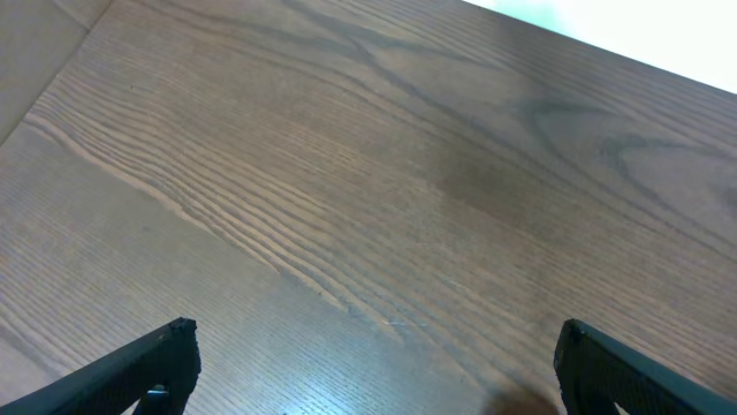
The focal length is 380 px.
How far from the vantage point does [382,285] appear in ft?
1.14

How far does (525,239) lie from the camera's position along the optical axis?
0.34m

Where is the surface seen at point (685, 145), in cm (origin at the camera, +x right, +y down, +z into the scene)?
(29.6, -5.9, 34.7)

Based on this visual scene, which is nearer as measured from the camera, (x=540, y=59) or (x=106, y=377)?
(x=106, y=377)

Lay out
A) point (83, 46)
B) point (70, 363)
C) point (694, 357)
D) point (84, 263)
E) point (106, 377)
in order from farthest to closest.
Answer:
point (83, 46)
point (84, 263)
point (70, 363)
point (694, 357)
point (106, 377)

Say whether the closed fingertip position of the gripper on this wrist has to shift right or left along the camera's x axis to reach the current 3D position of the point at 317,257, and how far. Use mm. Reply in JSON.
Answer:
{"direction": "left", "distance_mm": 51}

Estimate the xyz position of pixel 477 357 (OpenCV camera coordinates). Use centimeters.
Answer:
(9.2, 13.0, 32.3)

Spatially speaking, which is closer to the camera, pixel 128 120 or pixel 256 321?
pixel 256 321

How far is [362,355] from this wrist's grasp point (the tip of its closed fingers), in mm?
259

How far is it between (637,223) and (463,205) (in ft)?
0.51

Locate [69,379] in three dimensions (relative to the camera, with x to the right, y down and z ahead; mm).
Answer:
(-52, 30, 64)

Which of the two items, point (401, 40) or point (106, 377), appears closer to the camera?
point (106, 377)

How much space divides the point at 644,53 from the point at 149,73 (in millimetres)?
544

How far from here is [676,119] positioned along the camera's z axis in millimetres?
355

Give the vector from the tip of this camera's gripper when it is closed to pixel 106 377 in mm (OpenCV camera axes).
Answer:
(-46, -3, -29)

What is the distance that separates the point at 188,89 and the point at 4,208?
246 mm

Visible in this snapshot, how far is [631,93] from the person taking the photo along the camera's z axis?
366 millimetres

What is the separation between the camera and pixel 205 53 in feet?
1.44

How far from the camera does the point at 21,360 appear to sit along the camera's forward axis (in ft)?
1.22

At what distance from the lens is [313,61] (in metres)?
0.42

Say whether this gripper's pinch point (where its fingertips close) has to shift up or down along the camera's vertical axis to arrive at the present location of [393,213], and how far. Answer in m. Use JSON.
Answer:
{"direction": "up", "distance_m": 0.028}

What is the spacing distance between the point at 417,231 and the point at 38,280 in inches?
15.79

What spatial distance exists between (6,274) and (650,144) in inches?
26.41

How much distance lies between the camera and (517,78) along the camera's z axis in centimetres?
38.5

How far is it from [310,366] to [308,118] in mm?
248

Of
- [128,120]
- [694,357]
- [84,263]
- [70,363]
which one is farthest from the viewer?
[128,120]

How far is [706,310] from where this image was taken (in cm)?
31.2
